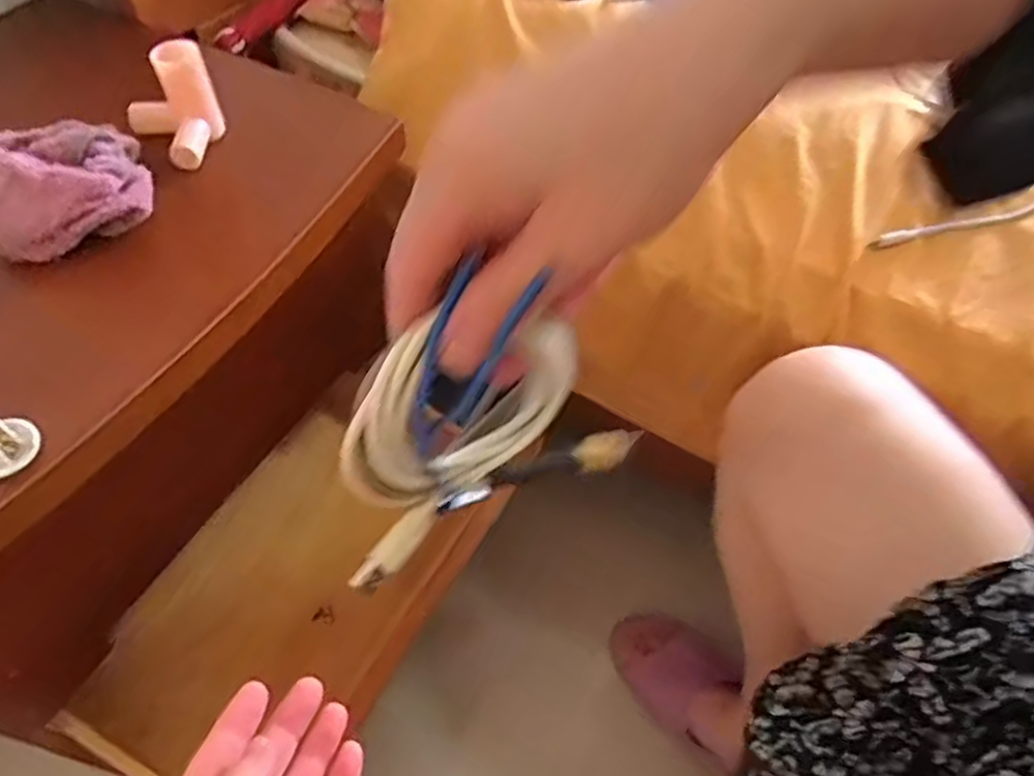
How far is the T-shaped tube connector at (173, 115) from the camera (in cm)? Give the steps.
Endpoints: (181, 38), (182, 171)
Real size ≈ 8.6 cm
Size in the image = √((182 − 181)² + (171 − 38)²) = 133 px
Focal length ≈ 710 px
Distance from the camera = focal length × real size / size in the image = 710 × 8.6 / 133 = 45.9 cm
